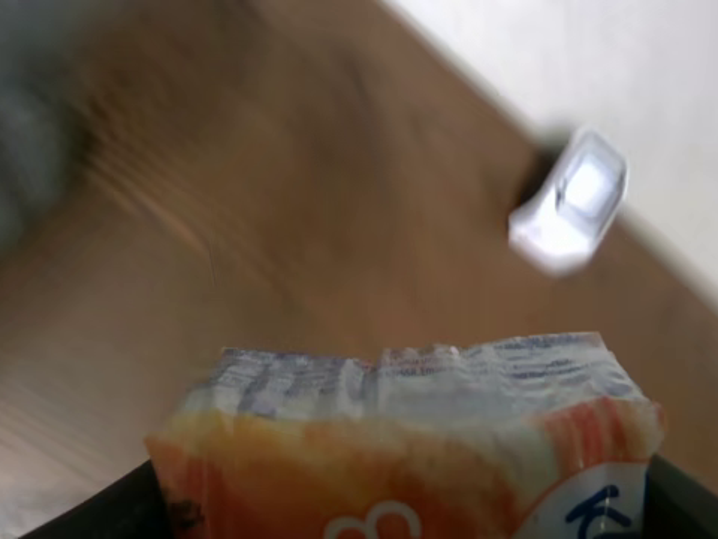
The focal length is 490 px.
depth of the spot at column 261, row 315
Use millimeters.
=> Somewhere near 427 mm.
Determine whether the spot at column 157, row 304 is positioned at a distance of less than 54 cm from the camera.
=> Yep
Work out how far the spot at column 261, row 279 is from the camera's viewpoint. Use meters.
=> Looks like 0.433 m.
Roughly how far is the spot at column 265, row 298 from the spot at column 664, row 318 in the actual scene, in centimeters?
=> 56.4 cm
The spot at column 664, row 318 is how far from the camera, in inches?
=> 25.7 in, roughly.
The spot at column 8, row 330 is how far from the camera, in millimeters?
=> I'd say 355 mm.
